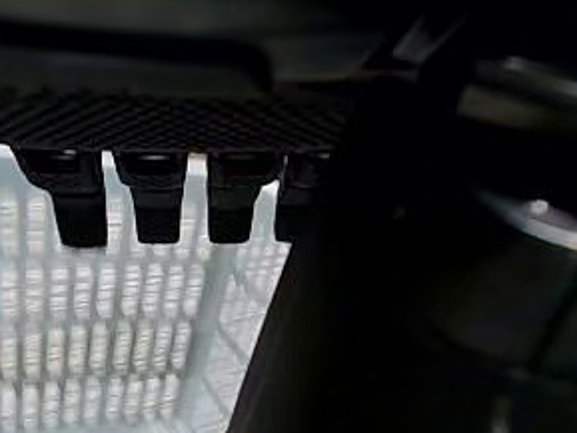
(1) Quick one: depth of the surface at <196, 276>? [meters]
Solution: About 0.348 meters
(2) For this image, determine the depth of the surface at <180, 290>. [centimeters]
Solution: About 34.8 centimeters
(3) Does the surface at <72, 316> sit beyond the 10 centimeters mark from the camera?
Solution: Yep
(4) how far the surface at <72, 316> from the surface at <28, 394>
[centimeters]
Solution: About 5.9 centimeters
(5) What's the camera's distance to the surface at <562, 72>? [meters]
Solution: About 0.060 meters
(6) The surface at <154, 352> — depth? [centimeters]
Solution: About 35.8 centimeters
